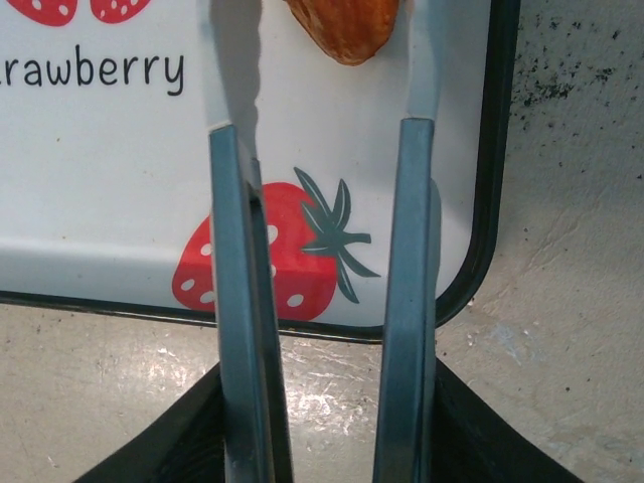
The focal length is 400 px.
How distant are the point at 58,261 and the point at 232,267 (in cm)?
14.9

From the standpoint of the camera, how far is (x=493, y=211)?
138 mm

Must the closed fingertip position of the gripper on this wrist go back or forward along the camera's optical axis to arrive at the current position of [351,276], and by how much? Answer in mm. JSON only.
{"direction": "forward", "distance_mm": 65}

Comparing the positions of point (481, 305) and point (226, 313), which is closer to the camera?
point (226, 313)

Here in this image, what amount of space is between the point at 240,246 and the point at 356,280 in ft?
0.281

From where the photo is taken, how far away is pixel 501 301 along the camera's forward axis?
156mm

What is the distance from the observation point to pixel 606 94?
5.47 inches

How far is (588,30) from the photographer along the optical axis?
137 mm

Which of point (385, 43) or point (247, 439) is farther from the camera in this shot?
point (385, 43)

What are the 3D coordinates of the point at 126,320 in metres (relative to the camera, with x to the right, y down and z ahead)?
(-0.094, 0.039, 0.189)

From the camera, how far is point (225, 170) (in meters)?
0.086

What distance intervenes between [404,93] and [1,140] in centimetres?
18.5

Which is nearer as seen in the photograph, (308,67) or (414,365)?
(414,365)

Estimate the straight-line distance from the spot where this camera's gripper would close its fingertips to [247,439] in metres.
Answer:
0.027

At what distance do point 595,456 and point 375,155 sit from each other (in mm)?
151

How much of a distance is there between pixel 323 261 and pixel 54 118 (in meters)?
0.138

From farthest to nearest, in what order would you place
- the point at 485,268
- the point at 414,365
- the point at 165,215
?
the point at 165,215 → the point at 485,268 → the point at 414,365

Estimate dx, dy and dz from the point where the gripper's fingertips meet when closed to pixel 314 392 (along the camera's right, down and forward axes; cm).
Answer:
(-0.5, 3.6, 8.1)

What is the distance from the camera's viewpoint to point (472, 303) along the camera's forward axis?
0.158m

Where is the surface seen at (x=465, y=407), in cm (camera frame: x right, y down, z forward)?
(2.6, 3.0, 7.0)

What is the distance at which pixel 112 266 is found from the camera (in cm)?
18.1

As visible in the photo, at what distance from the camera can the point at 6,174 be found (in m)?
0.185

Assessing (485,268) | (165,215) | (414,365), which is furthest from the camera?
(165,215)

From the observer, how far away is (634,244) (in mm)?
144

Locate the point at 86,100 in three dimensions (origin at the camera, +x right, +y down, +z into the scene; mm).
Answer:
(-104, -61, 173)

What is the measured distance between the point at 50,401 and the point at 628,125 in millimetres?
288

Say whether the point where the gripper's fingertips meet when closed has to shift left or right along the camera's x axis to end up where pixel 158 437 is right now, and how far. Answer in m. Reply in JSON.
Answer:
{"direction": "left", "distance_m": 0.028}
